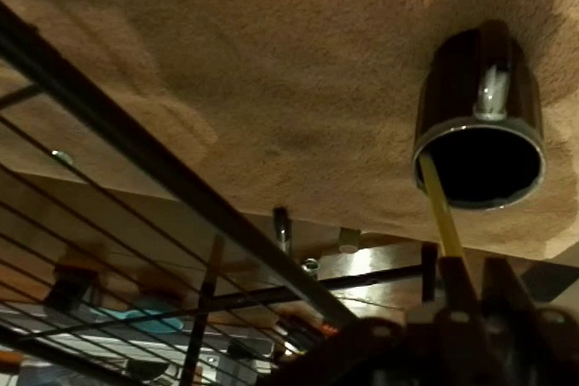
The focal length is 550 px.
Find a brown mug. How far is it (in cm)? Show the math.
Position in the image: (450, 91)
Edges: (471, 28), (481, 210)
Size in pixels = √((481 - 471)² + (210 - 28)²) = 182 px
True size ≈ 10.5 cm
Distance from the camera = focal length × true size / size in pixels = 550 × 10.5 / 182 = 31.7 cm
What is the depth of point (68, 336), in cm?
70.9
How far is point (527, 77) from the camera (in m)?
0.307
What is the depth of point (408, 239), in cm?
53.3
